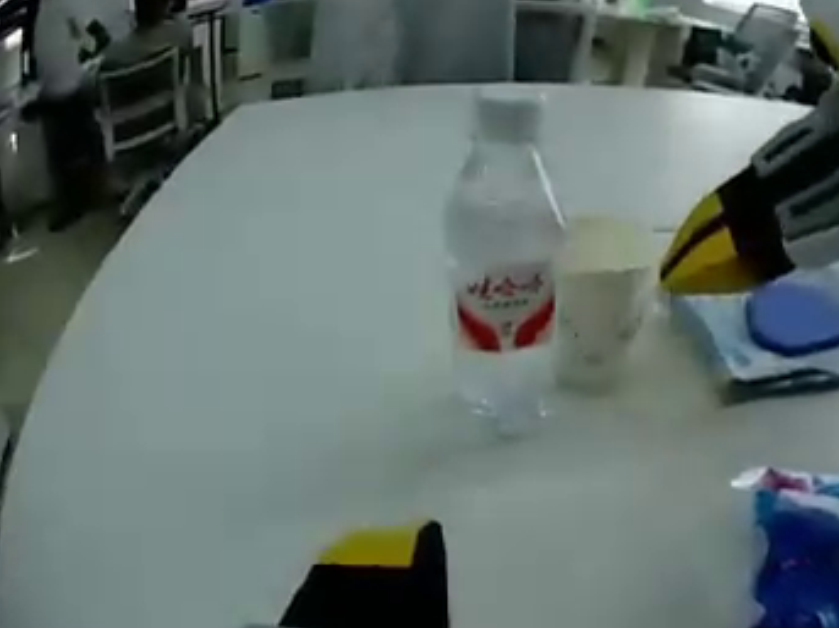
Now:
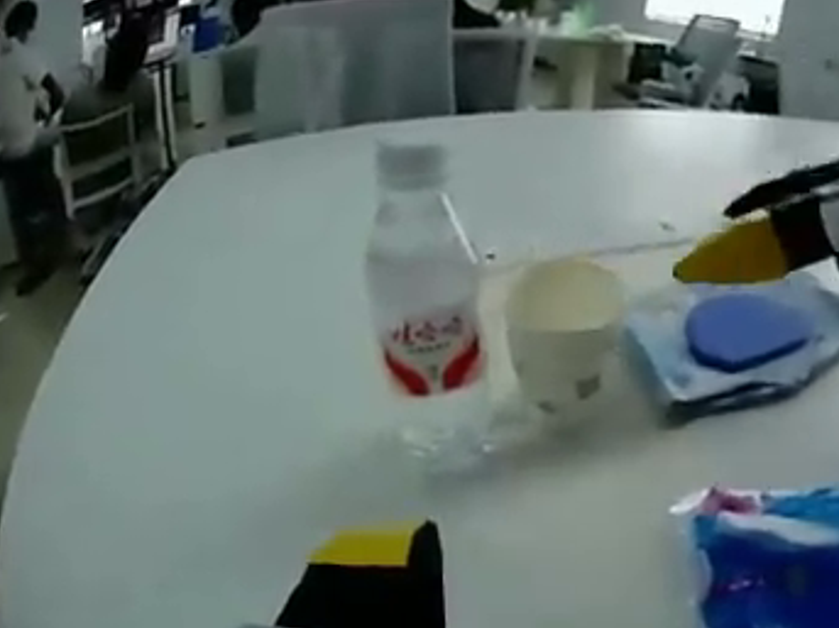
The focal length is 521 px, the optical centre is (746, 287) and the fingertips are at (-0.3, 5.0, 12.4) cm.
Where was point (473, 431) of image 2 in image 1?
[535, 393]
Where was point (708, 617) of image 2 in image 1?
[760, 592]
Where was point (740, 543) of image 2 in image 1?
[799, 521]
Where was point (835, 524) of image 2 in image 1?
out of view
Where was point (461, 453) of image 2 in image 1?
[520, 415]
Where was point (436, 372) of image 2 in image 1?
[509, 329]
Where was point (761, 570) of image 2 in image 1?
[808, 551]
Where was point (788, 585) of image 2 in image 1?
[836, 566]
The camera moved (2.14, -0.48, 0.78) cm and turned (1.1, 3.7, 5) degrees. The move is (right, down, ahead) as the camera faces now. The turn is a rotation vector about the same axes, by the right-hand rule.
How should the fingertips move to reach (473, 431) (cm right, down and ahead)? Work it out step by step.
Same point in image 1: (535, 393)
Lens distortion: too large to triangulate
Depth by eye ≈ 23.3 cm
Right of the camera ≈ -14.0 cm
Down from the camera ≈ 7.4 cm
Offset = (right, down, depth) − fingertips = (-14.0, 7.4, 23.3) − (-0.3, 5.0, 12.4) = (-13.7, 2.4, 10.9) cm
Would closing now pinch that exact spot? no
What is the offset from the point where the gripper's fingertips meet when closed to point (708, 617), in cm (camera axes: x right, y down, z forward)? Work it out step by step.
Same point in image 1: (760, 592)
Lens distortion: too large to triangulate
Depth by eye ≈ 19.7 cm
Right of the camera ≈ -1.7 cm
Down from the camera ≈ 14.6 cm
Offset = (right, down, depth) − fingertips = (-1.7, 14.6, 19.7) − (-0.3, 5.0, 12.4) = (-1.4, 9.6, 7.3) cm
Would closing now pinch that exact spot? no
